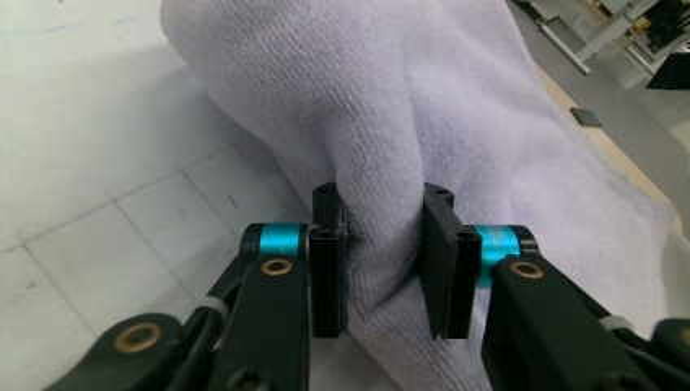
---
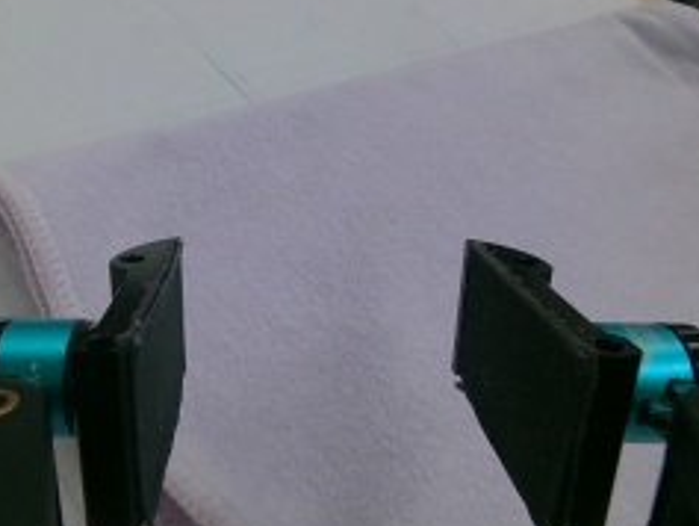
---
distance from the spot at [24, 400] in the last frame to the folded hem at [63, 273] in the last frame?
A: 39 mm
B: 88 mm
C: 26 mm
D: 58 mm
B
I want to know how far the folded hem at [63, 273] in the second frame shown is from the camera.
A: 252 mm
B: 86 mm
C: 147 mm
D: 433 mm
C
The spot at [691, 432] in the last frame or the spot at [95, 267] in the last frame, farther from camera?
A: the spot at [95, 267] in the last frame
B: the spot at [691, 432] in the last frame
A
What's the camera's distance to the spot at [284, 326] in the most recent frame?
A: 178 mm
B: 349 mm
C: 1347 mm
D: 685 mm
A
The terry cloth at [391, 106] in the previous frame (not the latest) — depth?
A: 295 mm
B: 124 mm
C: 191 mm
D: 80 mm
D
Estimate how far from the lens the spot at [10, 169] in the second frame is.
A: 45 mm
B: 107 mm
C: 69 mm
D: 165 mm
D
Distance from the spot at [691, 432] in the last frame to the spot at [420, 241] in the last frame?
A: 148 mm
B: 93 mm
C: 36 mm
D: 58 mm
A
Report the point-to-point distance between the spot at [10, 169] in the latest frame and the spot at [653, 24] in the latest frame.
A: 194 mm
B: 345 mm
B
